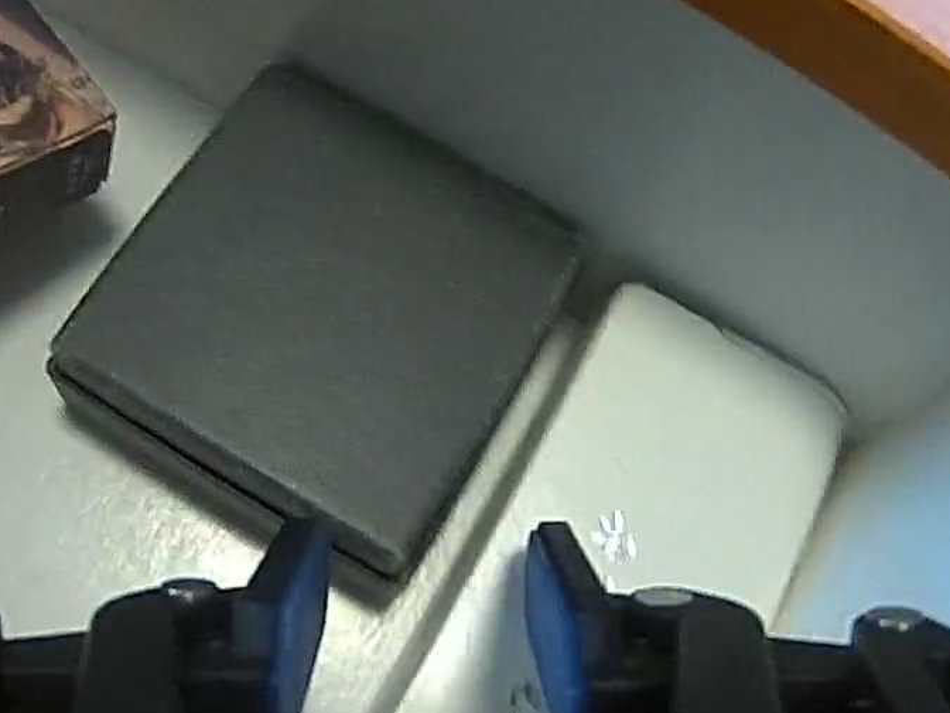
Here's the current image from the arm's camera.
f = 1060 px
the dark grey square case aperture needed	7 cm
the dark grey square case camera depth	18 cm
